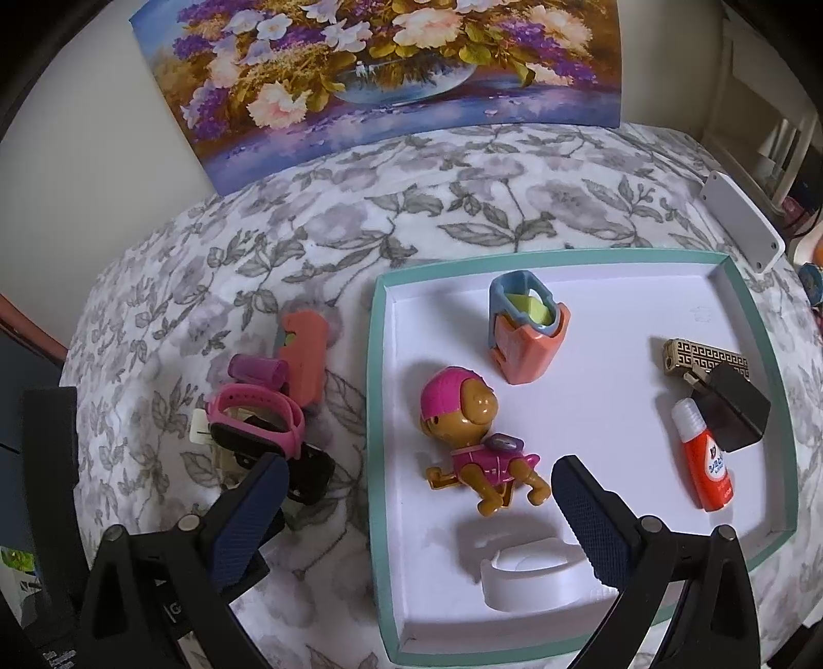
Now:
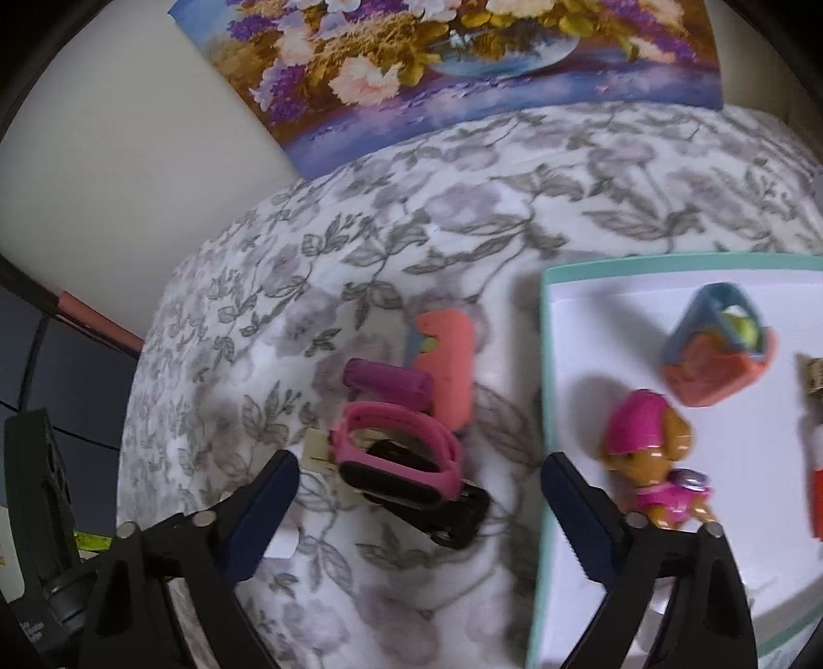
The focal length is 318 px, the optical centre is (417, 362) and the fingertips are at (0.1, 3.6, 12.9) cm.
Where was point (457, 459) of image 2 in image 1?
[299, 425]
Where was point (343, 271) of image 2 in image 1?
[236, 281]
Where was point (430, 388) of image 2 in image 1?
[285, 372]
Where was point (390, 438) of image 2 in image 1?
[256, 414]
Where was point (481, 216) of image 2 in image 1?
[349, 233]
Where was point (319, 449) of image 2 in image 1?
[202, 423]
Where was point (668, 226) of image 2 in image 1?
[517, 233]
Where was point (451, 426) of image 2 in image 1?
[301, 402]
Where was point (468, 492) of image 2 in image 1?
[312, 454]
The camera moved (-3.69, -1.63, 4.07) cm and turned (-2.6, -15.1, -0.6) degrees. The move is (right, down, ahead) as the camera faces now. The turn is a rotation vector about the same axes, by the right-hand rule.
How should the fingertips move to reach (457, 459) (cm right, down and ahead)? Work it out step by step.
Match in image 1: (299, 425)
Lens distortion: too large to triangulate
Depth ≈ 13.4 cm
Right of the camera ≈ 1.8 cm
Down from the camera ≈ 4.3 cm
Offset = (right, down, depth) - fingertips = (1.8, 4.3, 13.4) - (0.1, 3.6, 12.9) = (1.7, 0.7, 0.5) cm
Between the fingers? yes
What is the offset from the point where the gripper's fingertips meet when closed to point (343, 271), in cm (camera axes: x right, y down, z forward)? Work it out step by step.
Match in image 1: (236, 281)
Lens distortion: too large to triangulate
Depth ≈ 24.5 cm
Right of the camera ≈ -6.0 cm
Down from the camera ≈ -7.4 cm
Offset = (right, down, depth) - fingertips = (-6.0, -7.4, 24.5) - (0.1, 3.6, 12.9) = (-6.1, -11.0, 11.6) cm
Between the fingers? no
